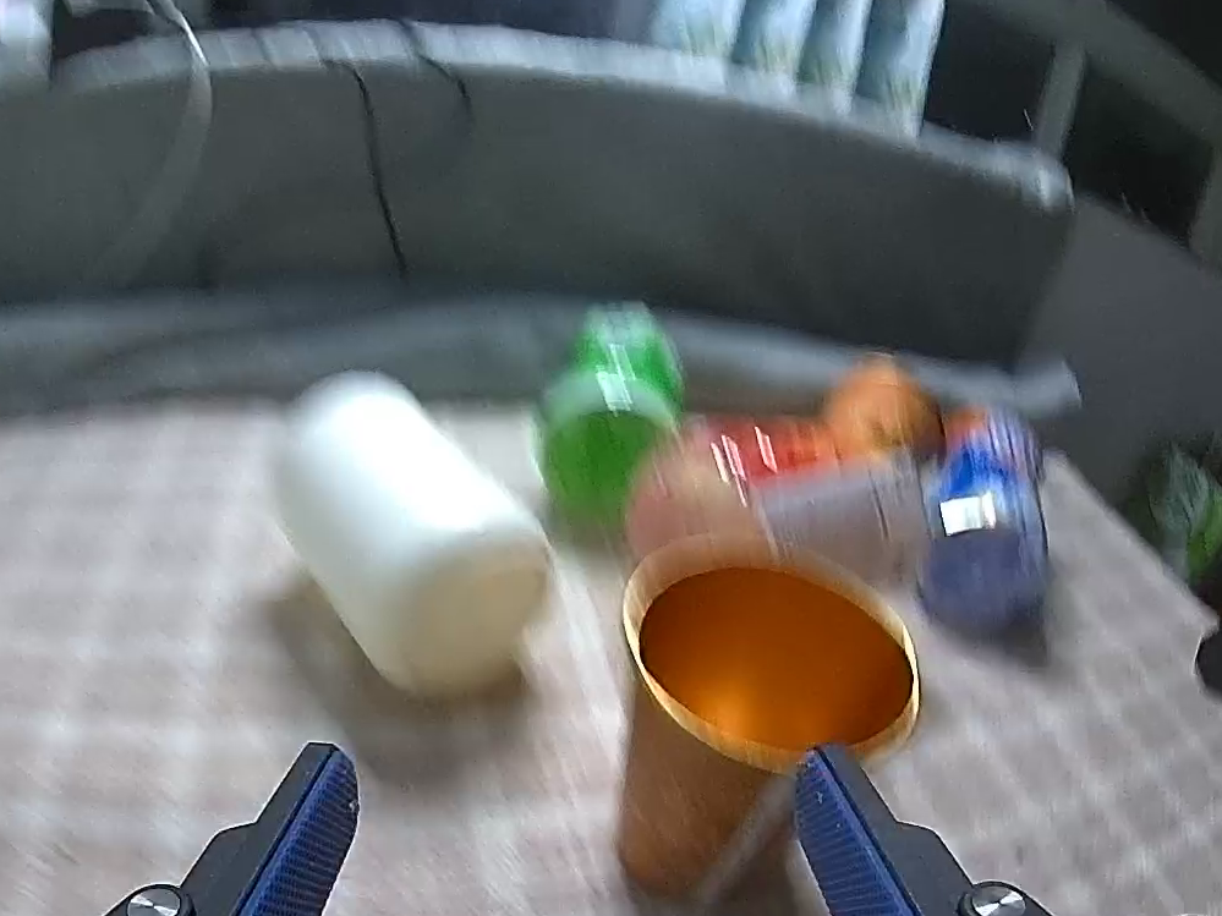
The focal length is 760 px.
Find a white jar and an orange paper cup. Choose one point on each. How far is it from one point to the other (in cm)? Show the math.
White jar: at (431, 564), depth ≈ 21.6 cm
Orange paper cup: at (763, 658), depth ≈ 20.4 cm
Offset across the image ≈ 9.8 cm
Depth offset = 21.6 − 20.4 = 1.2 cm
Straight-line distance = √(offset across the image² + depth offset²) = √(9.8² + 1.2²) = 9.9 cm
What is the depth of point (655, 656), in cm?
19.1
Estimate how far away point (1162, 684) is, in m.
0.305
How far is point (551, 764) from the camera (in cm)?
23.9
